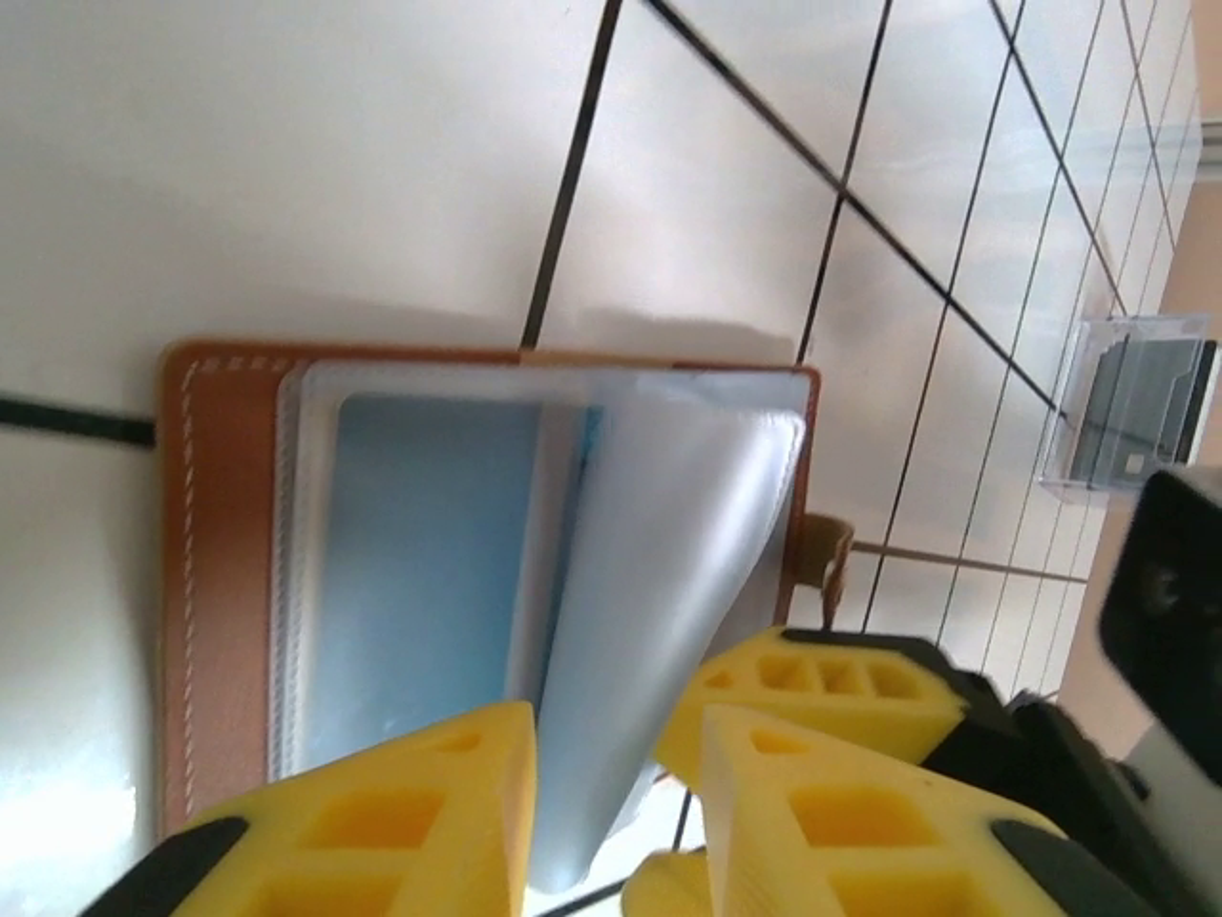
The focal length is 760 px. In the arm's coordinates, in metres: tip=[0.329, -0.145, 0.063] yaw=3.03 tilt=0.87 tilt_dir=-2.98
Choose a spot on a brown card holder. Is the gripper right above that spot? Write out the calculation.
Brown card holder: pixel (218, 383)
Going straight down, the gripper lands at: (392, 618)
Gap right in the picture: about -0.024 m
Gap up in the picture: about 0.043 m
Picture right, in the arm's axes = (cos(yaw), sin(yaw)) = (cos(3.03), sin(3.03)) = (-0.994, 0.111)
Picture up, in the arm's axes = (-sin(yaw), cos(yaw)) = (-0.111, -0.994)
Move = gap right * picture right + gap up * picture up = -0.024 * (-0.994, 0.111) + 0.043 * (-0.111, -0.994) = (0.019, -0.045) m
Target = tip + move = (0.329, -0.145) + (0.019, -0.045) = (0.348, -0.190) m
Distance to move = sqrt(0.019^2 + (-0.045)^2) = 0.049 m
Lined up (within 0.02 m)? 0.049 >= 0.02, so no
